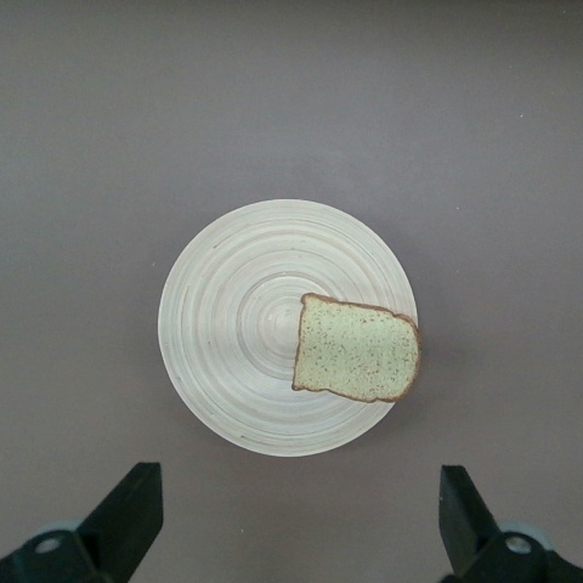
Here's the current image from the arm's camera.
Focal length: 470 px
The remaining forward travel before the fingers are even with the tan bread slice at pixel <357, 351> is 37.2 centimetres.
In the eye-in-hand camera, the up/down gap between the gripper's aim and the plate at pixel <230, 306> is 1.5 centimetres up.
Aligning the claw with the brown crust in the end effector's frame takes 0.0 centimetres to the right and 2.7 centimetres up.
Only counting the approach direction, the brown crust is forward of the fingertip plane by 38.8 centimetres.
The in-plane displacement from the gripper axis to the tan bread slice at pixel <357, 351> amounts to 3.8 centimetres to the right and 3.3 centimetres down.
